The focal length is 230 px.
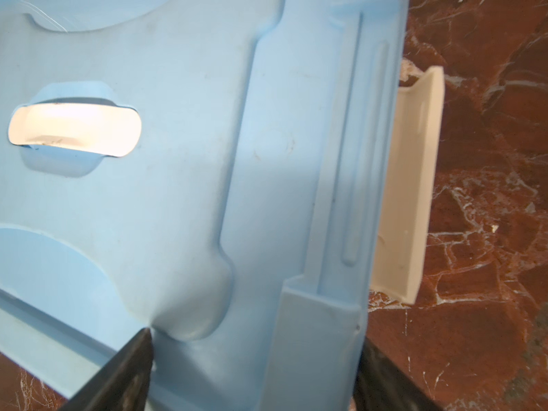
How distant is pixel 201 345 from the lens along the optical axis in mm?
86

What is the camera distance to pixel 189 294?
0.089 meters

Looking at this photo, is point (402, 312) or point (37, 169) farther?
point (402, 312)

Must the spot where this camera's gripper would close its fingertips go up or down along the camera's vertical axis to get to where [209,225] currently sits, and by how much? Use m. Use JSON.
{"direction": "up", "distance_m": 0.043}

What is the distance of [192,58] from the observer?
10.6 centimetres

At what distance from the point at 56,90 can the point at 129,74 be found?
57 millimetres

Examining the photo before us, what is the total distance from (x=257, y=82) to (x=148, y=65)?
62mm

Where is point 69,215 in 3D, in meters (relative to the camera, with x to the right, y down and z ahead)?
(-0.108, 0.005, 0.109)

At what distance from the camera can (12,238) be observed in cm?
11.7

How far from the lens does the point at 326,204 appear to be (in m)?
0.082

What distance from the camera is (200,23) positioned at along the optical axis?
0.107m

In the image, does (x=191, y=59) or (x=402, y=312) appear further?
(x=402, y=312)

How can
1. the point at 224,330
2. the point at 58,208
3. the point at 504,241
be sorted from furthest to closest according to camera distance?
the point at 504,241 > the point at 58,208 > the point at 224,330

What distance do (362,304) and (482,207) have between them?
0.225m

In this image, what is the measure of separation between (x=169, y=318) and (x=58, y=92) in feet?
0.469

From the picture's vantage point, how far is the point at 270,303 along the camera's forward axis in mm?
84

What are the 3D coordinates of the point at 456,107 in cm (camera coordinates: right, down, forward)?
(17.4, -8.9, 24.9)

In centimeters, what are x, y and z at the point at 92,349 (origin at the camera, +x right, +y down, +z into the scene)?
(-8.0, 5.9, 9.2)

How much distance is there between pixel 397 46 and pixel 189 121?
8.3cm

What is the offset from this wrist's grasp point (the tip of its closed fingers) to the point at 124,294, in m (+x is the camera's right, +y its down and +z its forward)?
(-0.054, -0.014, 0.002)

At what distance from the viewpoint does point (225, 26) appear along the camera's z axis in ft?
0.339

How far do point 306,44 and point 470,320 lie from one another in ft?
0.830

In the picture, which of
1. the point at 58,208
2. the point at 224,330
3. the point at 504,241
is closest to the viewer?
the point at 224,330

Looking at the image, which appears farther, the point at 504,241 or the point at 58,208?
the point at 504,241

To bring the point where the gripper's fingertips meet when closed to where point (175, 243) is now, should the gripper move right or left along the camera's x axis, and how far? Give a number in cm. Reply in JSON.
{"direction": "left", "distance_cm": 2.9}

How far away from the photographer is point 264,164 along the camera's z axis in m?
0.091

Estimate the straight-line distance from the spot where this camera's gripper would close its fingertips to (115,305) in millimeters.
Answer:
60
